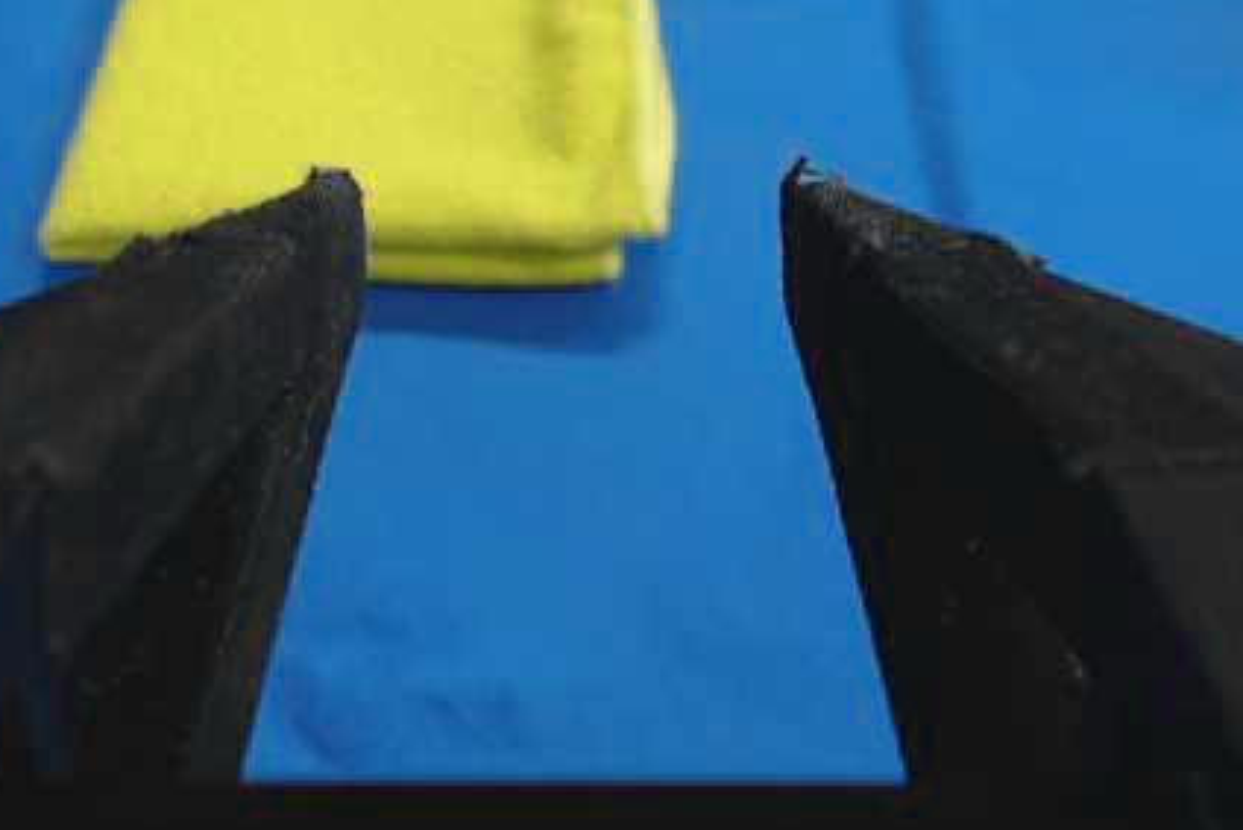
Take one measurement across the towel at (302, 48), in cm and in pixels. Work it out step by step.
Physical size ~ 14.7 cm
Edge pixels: (104, 48), (661, 48)
Size in pixels = 661 - 104 = 557 px
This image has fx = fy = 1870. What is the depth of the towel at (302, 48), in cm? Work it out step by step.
Depth = focal length * physical size / size in pixels = 1870 * 14.7 / 557 = 49.4 cm
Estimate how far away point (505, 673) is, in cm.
38.4
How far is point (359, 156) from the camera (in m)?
0.465
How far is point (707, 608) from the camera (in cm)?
39.7
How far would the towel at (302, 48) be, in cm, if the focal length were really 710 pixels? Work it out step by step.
Depth = focal length * physical size / size in pixels = 710 * 14.7 / 557 = 18.7 cm
